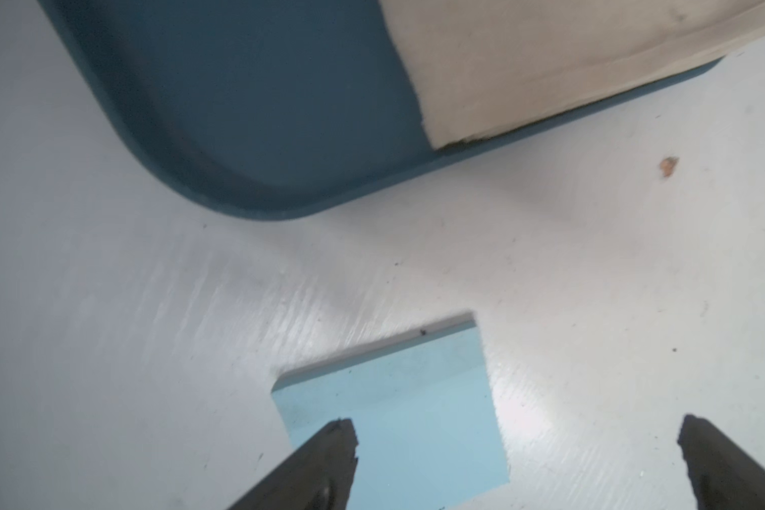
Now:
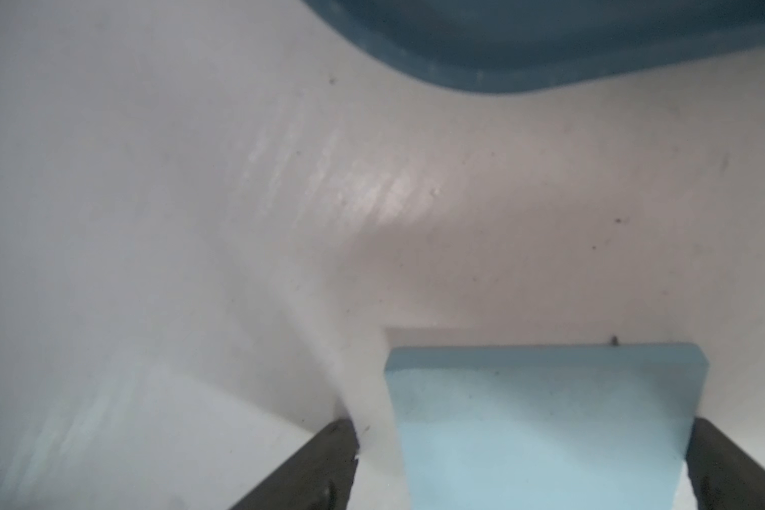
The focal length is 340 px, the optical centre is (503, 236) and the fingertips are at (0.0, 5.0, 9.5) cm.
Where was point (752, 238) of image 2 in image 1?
[474, 256]
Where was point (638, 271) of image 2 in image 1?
[419, 288]
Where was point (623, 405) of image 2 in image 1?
[438, 368]
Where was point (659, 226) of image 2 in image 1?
[421, 261]
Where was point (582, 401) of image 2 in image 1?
[410, 376]
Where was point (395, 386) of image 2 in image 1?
[280, 402]
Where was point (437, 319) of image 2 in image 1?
[304, 350]
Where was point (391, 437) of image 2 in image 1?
[287, 440]
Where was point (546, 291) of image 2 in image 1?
[369, 314]
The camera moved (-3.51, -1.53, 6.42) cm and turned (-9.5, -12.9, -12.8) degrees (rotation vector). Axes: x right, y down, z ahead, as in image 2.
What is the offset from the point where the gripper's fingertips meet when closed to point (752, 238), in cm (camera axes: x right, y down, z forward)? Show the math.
In image 1: (474, 256)
Lens distortion: small
Corrected for the turn = (474, 256) rotated by (9.5, 12.9, 12.8) degrees = (553, 201)
Parallax in x = 553 - 752 = -199 px
Pixels from centre = 553 - 503 = 50 px
Depth = (focal length * move right - pixels from centre * move ahead) / parallax = (340 * (-3.51) - 50 * 6.42) / (-199) = (-1193.4 - 321) / (-199) = -1514.4 / (-199) = 7.6 cm
Right of the camera = (x - centre x) * depth / focal length = (752 - 503) * 7.6 / 340 = 5.6 cm
Down from the camera = (y - centre y) * depth / focal length = (238 - 236) * 7.6 / 340 = 0.0 cm
From the fingertips = (right, down, depth) - fingertips = (5.6, 0.0, 7.6) - (0.0, 5.0, 9.5) = (5.6, -5.0, -1.9) cm
Would closing now pinch that exact spot? no
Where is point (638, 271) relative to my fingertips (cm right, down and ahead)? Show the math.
In image 1: (419, 288)
Lens distortion: small
Corrected for the turn = (419, 288) rotated by (9.5, 12.9, 12.8) degrees = (494, 220)
Parallax in x = 494 - 638 = -144 px
Pixels from centre = 494 - 503 = -9 px
Depth = (focal length * move right - pixels from centre * move ahead) / parallax = (340 * (-3.51) - (-9) * 6.42) / (-144) = (-1193.4 - (-57.78)) / (-144) = -1135.62 / (-144) = 7.9 cm
Right of the camera = (x - centre x) * depth / focal length = (638 - 503) * 7.9 / 340 = 3.1 cm
Down from the camera = (y - centre y) * depth / focal length = (271 - 236) * 7.9 / 340 = 0.8 cm
From the fingertips = (right, down, depth) - fingertips = (3.1, 0.8, 7.9) - (0.0, 5.0, 9.5) = (3.1, -4.2, -1.6) cm
Would closing now pinch that exact spot? no
